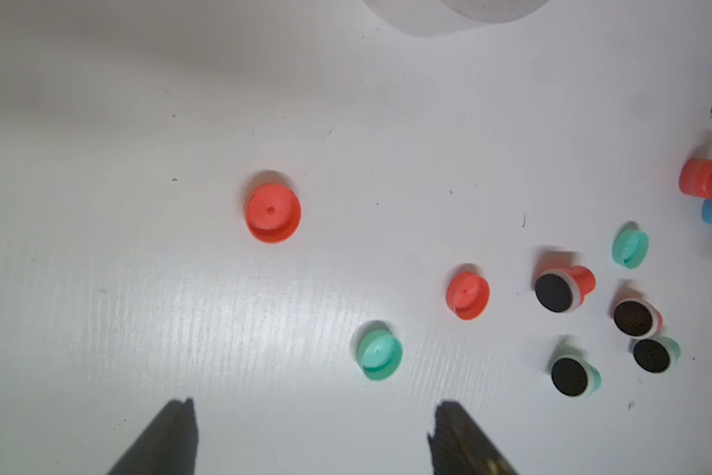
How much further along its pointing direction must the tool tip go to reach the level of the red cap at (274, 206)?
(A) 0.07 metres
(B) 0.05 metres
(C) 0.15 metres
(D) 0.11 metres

D

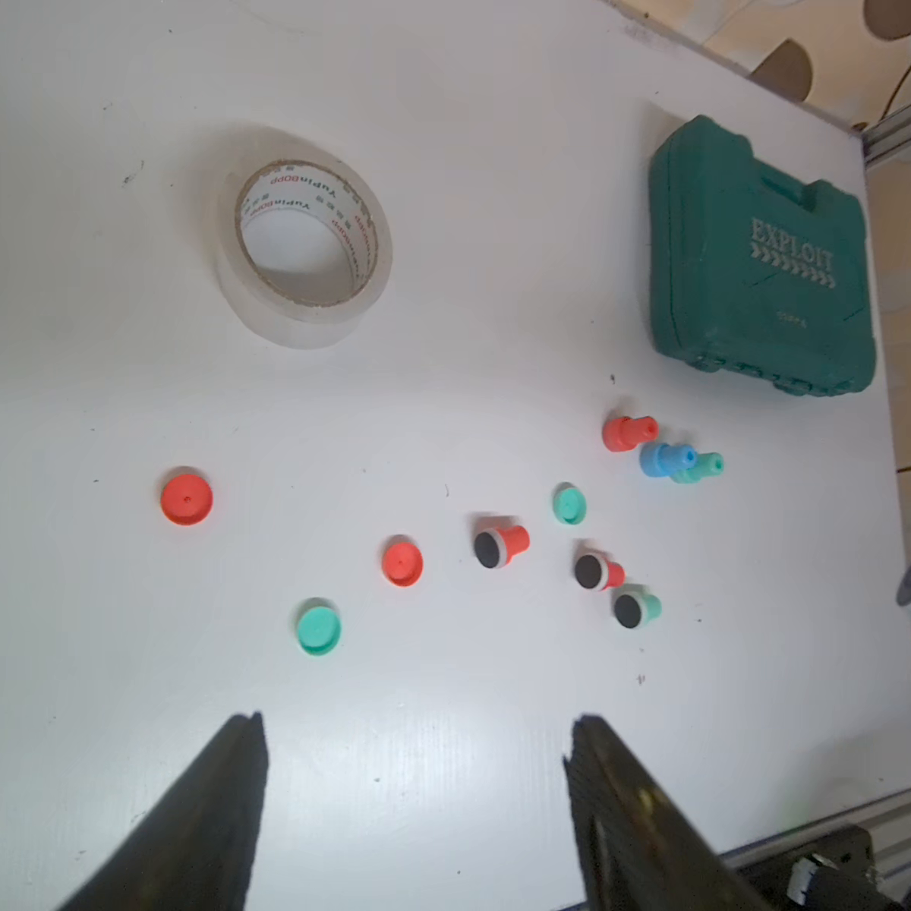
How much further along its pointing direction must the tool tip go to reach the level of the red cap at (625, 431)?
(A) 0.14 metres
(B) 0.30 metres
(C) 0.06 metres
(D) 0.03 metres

B

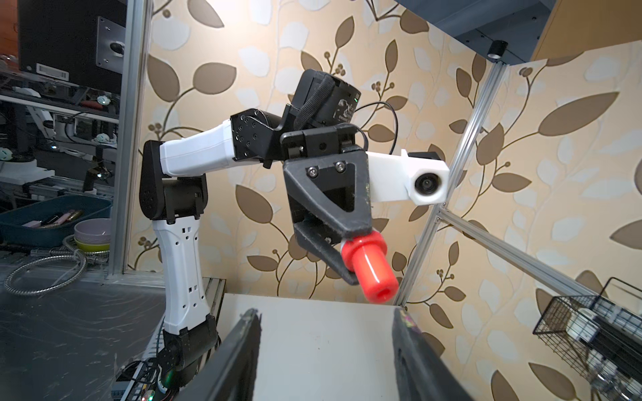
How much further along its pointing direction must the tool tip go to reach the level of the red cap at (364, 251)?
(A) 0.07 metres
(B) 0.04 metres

B

